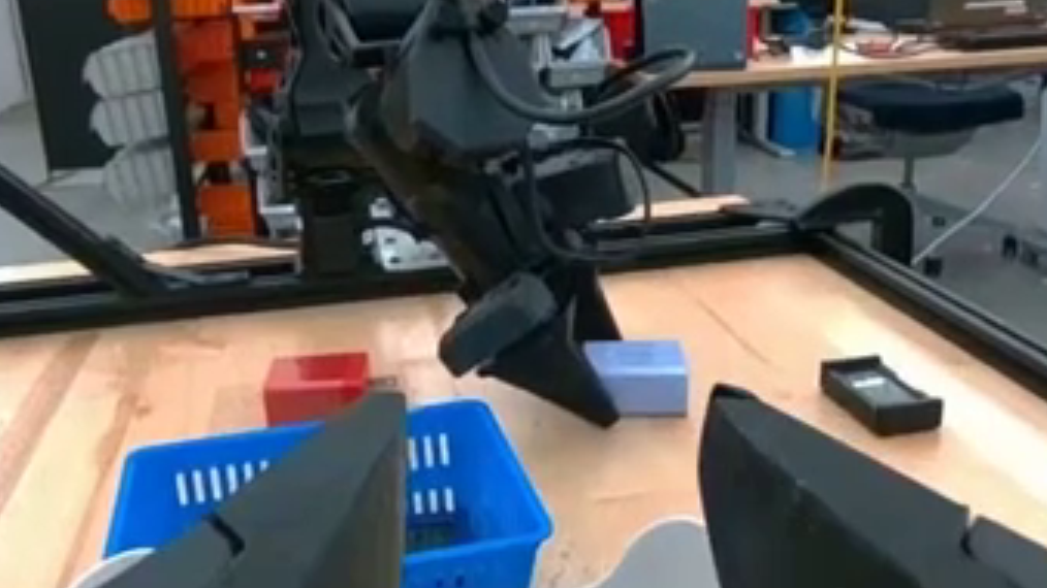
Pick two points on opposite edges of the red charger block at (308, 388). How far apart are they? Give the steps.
True size ≈ 5.4 cm
Edges: (263, 392), (365, 385)
Size in the image = √((365 − 263)² + (392 − 385)²) = 102 px
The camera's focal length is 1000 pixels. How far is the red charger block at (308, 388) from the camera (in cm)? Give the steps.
Distance = focal length × true size ÷ size in the image = 1000 × 5.4 ÷ 102 = 52.9 cm
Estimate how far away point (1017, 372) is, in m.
0.531
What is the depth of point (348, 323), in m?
0.686
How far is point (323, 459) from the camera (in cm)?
8.5
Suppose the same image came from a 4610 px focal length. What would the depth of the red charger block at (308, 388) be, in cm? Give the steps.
Distance = focal length × true size ÷ size in the image = 4610 × 5.4 ÷ 102 = 244.1 cm
